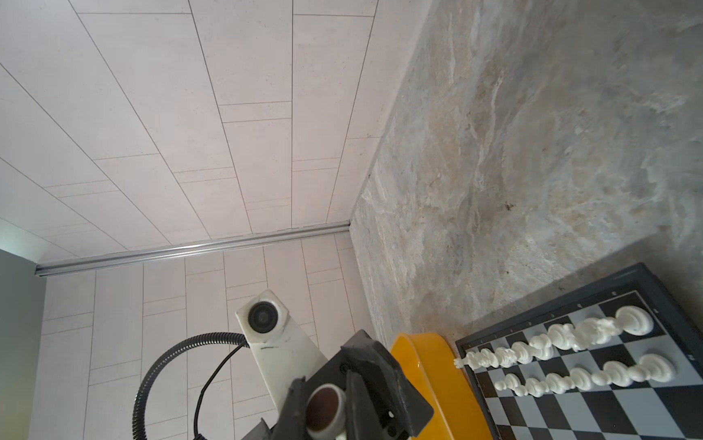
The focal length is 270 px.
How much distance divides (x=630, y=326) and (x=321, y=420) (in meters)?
0.236

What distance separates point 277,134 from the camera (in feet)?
1.857

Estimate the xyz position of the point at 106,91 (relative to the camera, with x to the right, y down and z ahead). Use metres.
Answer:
(-0.366, -0.180, 0.387)

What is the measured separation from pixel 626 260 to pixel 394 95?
443 millimetres

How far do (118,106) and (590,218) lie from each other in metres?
0.613

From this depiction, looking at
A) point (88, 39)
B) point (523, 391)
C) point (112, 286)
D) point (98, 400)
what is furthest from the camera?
point (112, 286)

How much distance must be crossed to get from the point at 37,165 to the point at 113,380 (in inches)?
21.51

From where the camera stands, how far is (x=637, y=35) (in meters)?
0.212

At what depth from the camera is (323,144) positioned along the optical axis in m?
0.630

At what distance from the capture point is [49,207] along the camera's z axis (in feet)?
1.759

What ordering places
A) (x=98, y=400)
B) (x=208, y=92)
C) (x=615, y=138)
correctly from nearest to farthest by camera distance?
(x=615, y=138), (x=208, y=92), (x=98, y=400)

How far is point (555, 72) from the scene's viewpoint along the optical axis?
26.3 centimetres

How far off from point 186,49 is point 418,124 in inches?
14.45

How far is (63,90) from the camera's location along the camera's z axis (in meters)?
0.369

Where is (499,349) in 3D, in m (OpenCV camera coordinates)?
(0.165, 0.137, 0.317)

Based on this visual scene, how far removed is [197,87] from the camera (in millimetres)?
430

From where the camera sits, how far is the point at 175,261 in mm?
824

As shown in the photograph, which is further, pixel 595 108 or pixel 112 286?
pixel 112 286

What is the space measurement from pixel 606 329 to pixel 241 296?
0.839m

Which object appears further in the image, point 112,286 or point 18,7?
point 112,286

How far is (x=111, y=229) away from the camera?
657 millimetres

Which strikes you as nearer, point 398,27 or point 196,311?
point 398,27

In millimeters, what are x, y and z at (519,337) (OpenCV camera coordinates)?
(175, 116, 298)
